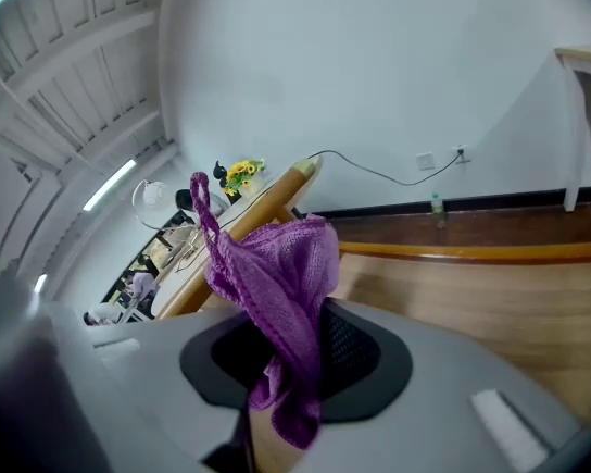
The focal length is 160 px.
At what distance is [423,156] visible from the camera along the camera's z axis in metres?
0.628

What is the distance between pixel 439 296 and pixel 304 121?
1116mm

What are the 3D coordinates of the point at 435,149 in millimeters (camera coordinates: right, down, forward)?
(675, -403, 564)

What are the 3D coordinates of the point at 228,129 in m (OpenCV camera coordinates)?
(-0.690, -1.054, 1.381)

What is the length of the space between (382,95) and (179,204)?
192.0 cm

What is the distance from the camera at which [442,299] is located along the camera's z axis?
0.354 ft

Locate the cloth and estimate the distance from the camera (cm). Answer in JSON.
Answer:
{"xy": [280, 305], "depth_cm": 8.6}

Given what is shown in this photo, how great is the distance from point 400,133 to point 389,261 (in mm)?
811

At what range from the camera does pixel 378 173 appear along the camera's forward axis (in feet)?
2.889

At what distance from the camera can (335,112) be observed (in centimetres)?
73.8

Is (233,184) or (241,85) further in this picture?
(241,85)

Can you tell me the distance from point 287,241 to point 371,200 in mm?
1161

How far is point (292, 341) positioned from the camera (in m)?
0.082

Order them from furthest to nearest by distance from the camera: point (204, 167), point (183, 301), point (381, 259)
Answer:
point (204, 167) → point (381, 259) → point (183, 301)

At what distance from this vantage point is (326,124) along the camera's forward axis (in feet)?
2.726

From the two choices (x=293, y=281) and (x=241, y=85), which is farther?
(x=241, y=85)

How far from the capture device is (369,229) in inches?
44.12

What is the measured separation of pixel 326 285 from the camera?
10.0 centimetres
